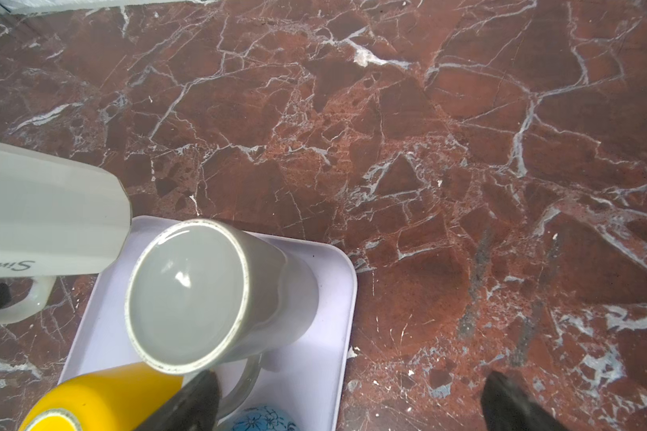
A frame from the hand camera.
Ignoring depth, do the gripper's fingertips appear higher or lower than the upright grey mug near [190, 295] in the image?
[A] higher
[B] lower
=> B
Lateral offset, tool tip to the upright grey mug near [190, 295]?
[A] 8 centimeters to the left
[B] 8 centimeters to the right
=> A
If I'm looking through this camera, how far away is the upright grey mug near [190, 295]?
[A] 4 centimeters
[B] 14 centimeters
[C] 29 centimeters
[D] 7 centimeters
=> B
